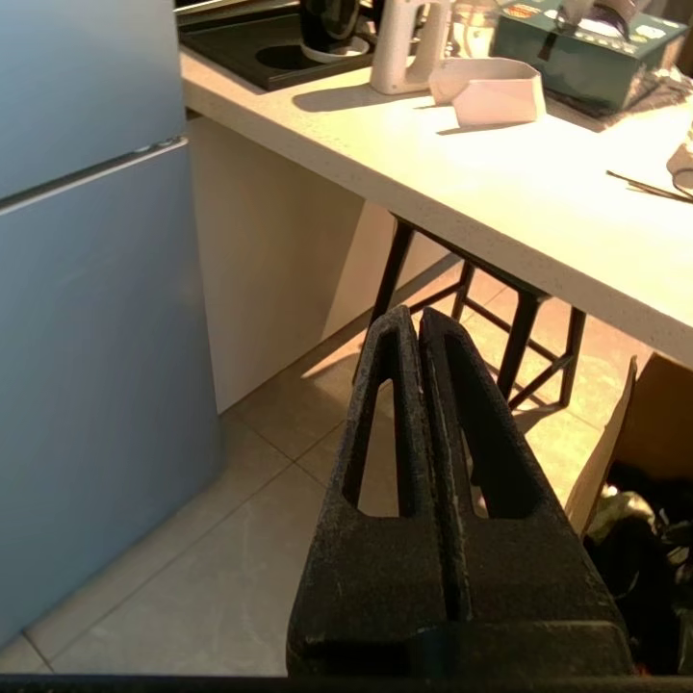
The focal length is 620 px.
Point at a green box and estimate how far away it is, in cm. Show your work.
Pixel: (595, 64)
Edges: (493, 44), (655, 70)
Span in pixels = √((655 - 493)² + (70 - 44)²) = 164 px
Physical span ≈ 22.0 cm
Distance from the camera = focal length · physical span / span in pixels = 620 · 22.0 / 164 = 83.2 cm
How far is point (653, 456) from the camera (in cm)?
123.0
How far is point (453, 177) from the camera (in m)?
0.684
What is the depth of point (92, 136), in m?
0.712
